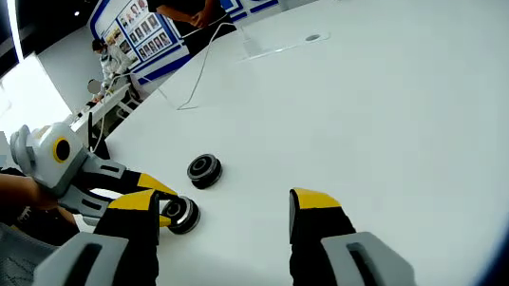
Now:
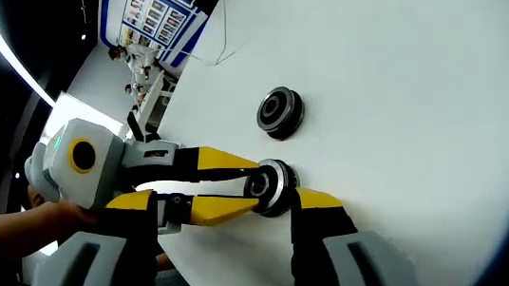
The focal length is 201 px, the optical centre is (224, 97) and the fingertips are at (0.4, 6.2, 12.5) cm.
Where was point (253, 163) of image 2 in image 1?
[175, 193]
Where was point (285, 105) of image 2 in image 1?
[208, 167]
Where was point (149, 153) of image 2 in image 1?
[105, 167]
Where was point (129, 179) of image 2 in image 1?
[85, 180]
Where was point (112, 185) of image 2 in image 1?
[71, 179]
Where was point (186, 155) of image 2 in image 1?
[131, 175]
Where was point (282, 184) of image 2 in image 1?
[187, 214]
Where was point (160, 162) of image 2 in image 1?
[111, 175]
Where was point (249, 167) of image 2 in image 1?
[171, 194]
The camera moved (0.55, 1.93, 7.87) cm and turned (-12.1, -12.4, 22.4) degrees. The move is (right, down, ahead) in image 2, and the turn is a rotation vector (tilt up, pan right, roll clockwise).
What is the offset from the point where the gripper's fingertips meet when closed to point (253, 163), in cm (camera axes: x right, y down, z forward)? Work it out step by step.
Same point in image 1: (175, 193)
Lens distortion: too large to triangulate
Estimated depth ≈ 14.0 cm
Right of the camera ≈ 2.1 cm
Down from the camera ≈ 4.8 cm
Offset = (right, down, depth) - fingertips = (2.1, 4.8, 14.0) - (0.4, 6.2, 12.5) = (1.7, -1.4, 1.5) cm
Would closing now pinch that exact spot? maybe
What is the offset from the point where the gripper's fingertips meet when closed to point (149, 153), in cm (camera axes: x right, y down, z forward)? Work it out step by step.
Same point in image 1: (105, 167)
Lens distortion: too large to triangulate
Estimated depth ≈ 16.5 cm
Right of the camera ≈ -6.6 cm
Down from the camera ≈ 5.0 cm
Offset = (right, down, depth) - fingertips = (-6.6, 5.0, 16.5) - (0.4, 6.2, 12.5) = (-7.0, -1.2, 4.0) cm
Would closing now pinch that exact spot? no
